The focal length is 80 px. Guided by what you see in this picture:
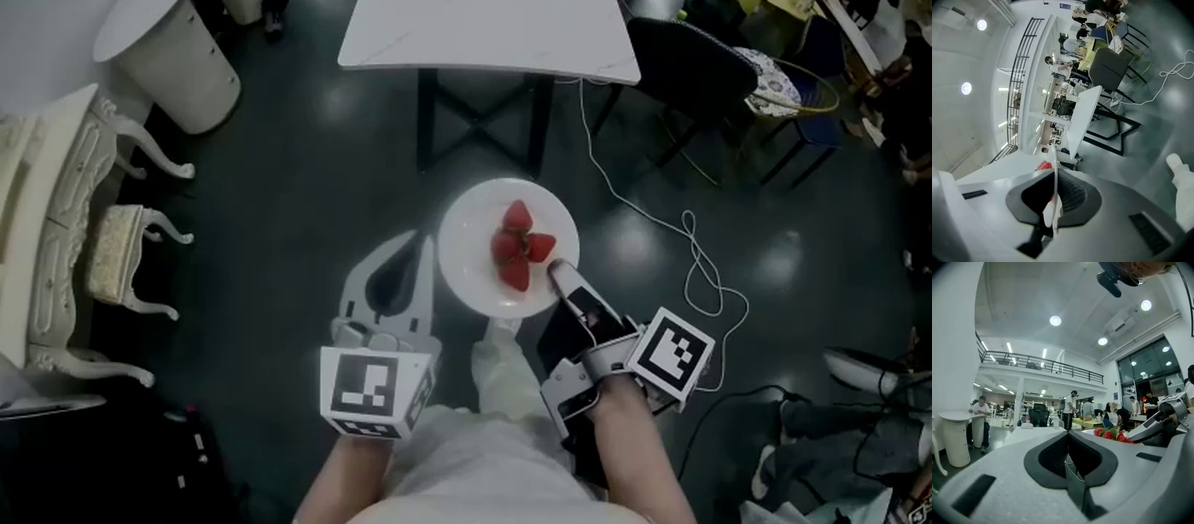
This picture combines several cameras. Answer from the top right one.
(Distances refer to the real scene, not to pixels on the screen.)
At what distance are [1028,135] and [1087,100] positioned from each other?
4.396 meters

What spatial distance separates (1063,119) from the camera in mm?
3758

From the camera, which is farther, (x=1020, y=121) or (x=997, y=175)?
(x=1020, y=121)

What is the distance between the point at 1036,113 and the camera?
3567 mm

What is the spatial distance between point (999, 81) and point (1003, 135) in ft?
15.511

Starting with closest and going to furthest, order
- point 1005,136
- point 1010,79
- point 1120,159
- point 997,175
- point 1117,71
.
point 1117,71, point 1120,159, point 997,175, point 1010,79, point 1005,136

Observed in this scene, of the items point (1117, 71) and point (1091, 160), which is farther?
point (1091, 160)

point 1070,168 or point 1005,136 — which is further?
point 1005,136

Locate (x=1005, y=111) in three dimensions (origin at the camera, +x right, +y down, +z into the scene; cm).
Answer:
(-492.5, -173.8, 560.6)

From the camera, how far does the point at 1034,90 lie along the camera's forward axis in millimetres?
3449

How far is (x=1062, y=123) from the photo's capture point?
376.7 centimetres

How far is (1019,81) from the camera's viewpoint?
3228mm

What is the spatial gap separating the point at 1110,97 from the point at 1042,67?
3.890 meters

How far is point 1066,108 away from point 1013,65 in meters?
3.978

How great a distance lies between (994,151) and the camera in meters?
4.715

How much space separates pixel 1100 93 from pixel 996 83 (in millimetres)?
6283

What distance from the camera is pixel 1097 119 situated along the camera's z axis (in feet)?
6.090

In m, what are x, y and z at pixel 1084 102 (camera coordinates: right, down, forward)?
(0.235, -0.310, 0.815)

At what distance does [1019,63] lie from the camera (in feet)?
9.250

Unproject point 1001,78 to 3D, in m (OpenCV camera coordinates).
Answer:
(-4.208, -3.703, 3.812)

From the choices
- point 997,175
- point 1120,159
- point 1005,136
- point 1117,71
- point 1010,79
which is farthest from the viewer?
point 1005,136

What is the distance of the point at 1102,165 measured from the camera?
4.077 ft

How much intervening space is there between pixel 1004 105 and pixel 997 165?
5.651 m
